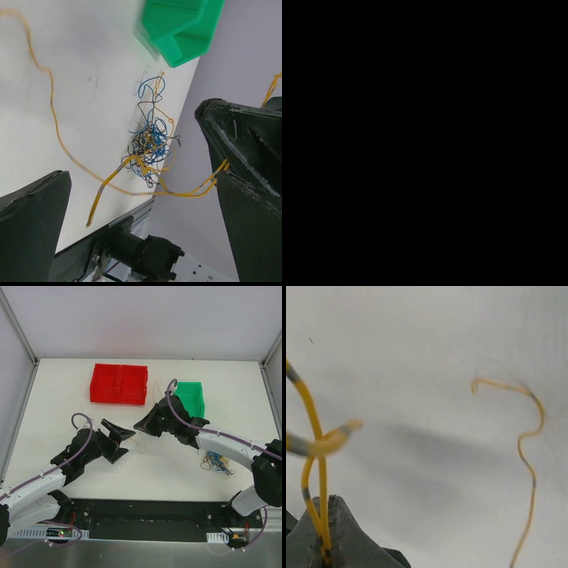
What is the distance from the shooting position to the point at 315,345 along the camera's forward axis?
0.365 m

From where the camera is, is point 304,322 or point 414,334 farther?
point 304,322

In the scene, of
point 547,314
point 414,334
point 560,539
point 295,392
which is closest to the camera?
point 547,314

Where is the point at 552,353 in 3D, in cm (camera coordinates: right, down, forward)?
(6.2, -3.7, 23.4)

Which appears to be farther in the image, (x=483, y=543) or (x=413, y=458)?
(x=413, y=458)

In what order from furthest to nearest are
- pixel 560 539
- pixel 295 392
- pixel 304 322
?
pixel 295 392 → pixel 304 322 → pixel 560 539

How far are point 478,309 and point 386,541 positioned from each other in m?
0.213

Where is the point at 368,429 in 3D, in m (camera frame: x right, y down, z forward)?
(-0.050, 0.002, 0.345)

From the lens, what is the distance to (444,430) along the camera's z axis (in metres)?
0.292

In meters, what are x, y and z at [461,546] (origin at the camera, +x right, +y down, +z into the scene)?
(0.024, 0.087, 0.307)

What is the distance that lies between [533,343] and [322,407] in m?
0.209

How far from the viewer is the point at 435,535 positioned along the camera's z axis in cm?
32.3

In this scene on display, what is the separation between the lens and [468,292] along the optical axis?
0.256 meters

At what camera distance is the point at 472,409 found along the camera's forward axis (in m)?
0.273

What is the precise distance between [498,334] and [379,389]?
0.355 ft

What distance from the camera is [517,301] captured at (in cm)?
23.9

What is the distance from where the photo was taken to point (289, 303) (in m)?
0.376

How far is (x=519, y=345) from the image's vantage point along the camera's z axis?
0.244 meters

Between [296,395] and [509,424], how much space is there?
0.234 meters

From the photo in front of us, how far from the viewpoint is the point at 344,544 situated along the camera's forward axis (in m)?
0.092

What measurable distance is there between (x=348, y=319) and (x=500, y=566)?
0.706 ft

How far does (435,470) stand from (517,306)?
0.124 metres

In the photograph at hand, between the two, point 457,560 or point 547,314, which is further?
point 457,560
